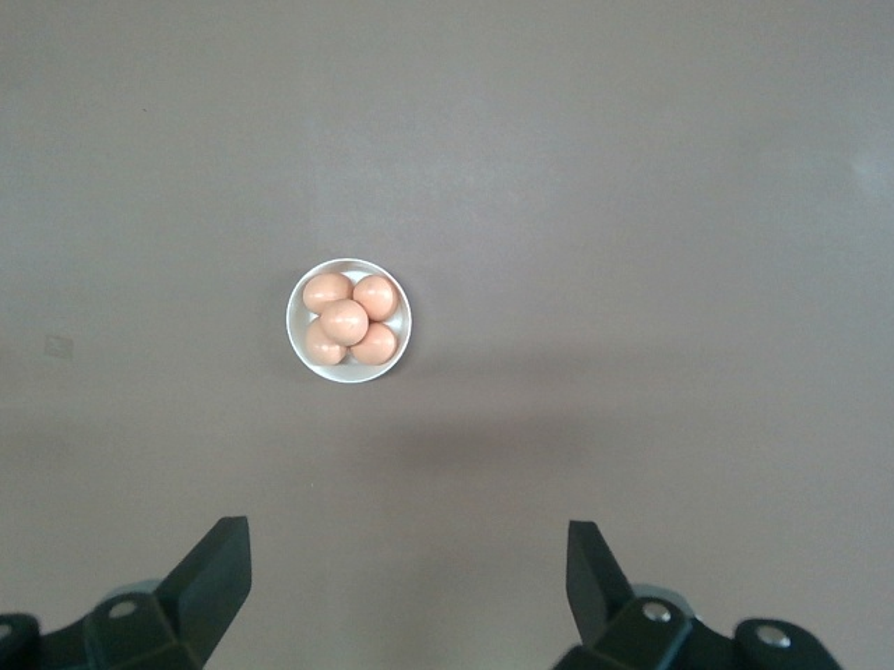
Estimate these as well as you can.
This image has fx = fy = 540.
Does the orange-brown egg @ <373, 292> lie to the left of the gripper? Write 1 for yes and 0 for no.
1
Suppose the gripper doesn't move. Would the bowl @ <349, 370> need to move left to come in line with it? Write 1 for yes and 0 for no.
0
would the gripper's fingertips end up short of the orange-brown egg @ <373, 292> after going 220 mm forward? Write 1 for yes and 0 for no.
1
